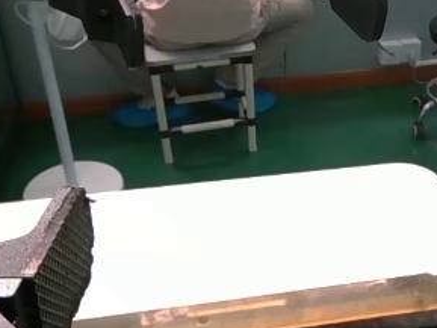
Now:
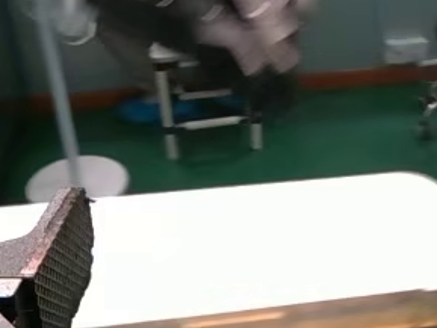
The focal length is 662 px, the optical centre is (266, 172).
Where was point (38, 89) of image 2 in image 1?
[33, 96]
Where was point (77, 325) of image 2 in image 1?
[79, 320]
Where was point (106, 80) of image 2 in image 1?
[100, 86]
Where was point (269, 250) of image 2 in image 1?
[271, 239]
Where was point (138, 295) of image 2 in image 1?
[140, 286]
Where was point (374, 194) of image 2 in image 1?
[374, 183]
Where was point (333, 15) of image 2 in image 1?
[327, 17]
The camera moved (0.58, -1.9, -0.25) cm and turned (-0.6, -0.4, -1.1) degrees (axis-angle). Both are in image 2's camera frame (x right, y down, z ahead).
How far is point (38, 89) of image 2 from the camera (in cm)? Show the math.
Same point in image 1: (33, 96)
Lens distortion: small
Corrected for the turn = (33, 96) rotated by (0.6, 0.4, 1.1) degrees = (39, 85)
Parallax in y = 85 - 89 = -4 px, too small to triangulate
Estimated depth: about 264.8 cm
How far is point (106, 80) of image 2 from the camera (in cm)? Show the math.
Same point in image 1: (100, 86)
Lens distortion: small
Corrected for the turn = (100, 86) rotated by (0.6, 0.4, 1.1) degrees = (106, 76)
Parallax in y = 76 - 80 = -4 px, too small to triangulate
Estimated depth: about 267.9 cm
